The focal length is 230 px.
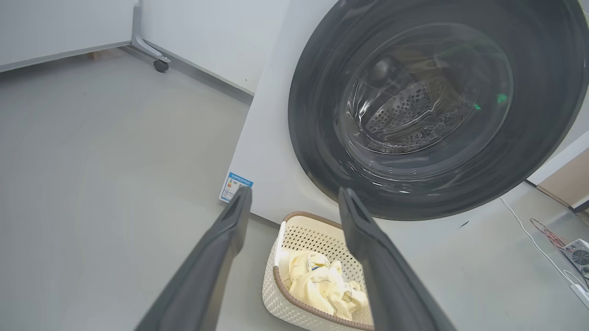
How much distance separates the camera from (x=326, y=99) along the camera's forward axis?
420mm

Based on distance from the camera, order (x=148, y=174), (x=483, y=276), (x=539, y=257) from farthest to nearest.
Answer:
(x=539, y=257), (x=483, y=276), (x=148, y=174)

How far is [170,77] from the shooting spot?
1.083 meters

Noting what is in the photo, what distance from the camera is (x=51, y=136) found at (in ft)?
1.931

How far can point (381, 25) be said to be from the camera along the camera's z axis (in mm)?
344

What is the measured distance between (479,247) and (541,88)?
109.6cm

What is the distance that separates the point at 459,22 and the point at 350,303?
0.575m

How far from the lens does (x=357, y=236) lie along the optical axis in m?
0.084

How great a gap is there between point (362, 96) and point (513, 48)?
244 mm

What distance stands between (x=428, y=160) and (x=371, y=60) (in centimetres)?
26.1

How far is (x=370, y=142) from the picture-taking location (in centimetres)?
51.2

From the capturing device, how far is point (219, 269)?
71 mm

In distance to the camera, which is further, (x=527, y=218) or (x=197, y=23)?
(x=527, y=218)

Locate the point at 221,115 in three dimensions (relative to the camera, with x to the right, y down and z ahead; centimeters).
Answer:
(-32.2, -19.9, 101.1)

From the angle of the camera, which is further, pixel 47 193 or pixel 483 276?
pixel 483 276

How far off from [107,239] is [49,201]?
16.1 centimetres

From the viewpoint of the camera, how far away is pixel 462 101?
1.392ft

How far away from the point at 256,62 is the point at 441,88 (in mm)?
866

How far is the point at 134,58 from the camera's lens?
1078 millimetres

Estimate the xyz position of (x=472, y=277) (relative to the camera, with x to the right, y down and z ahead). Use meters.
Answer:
(0.747, 0.493, 0.906)

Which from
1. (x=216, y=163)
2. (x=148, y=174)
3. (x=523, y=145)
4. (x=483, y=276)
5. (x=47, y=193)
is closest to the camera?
(x=523, y=145)

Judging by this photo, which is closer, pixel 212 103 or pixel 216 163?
pixel 216 163

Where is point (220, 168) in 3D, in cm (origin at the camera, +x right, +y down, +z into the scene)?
(-24.5, 3.0, 76.1)
